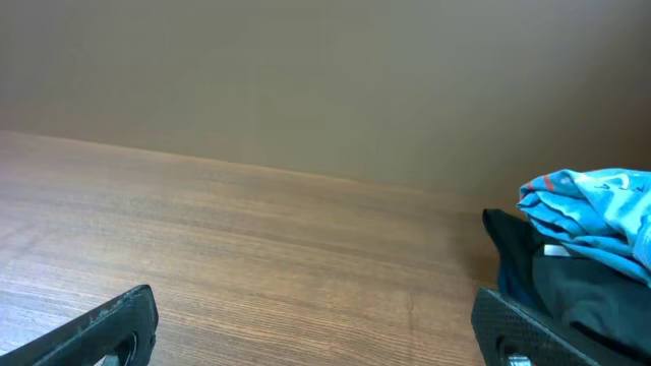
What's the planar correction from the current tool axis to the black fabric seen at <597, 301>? Right 209 millimetres, down 115 millimetres.
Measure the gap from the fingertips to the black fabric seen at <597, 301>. ~267 millimetres.
